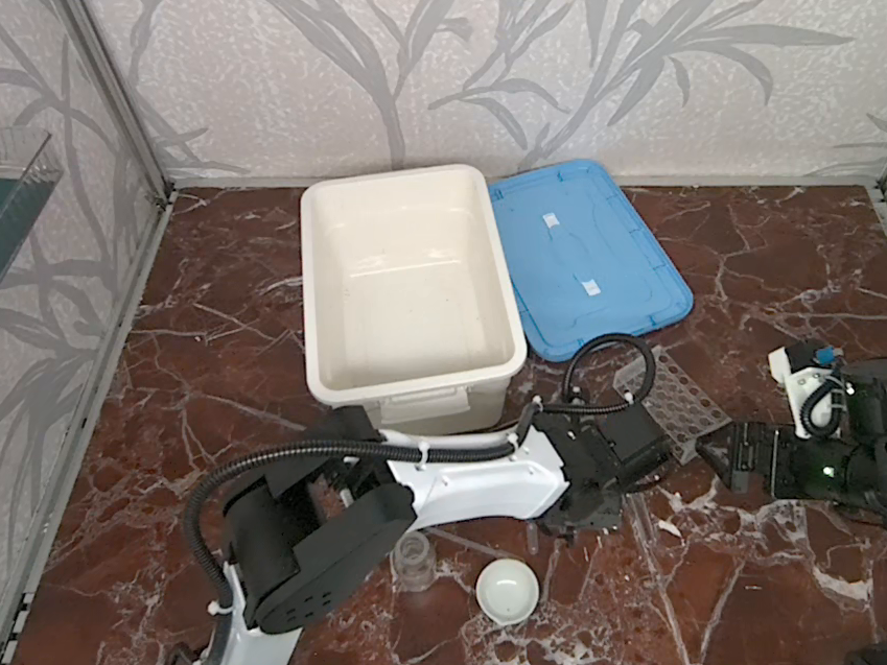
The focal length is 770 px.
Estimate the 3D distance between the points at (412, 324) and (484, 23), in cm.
42.8
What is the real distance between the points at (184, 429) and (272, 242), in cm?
31.8
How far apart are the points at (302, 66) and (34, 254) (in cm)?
42.9
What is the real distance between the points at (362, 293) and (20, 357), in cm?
42.6
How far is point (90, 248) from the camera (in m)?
1.094
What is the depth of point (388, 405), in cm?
82.7
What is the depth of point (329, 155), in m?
1.242
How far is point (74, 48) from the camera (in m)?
1.038
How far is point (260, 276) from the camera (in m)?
1.123
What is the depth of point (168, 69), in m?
1.108
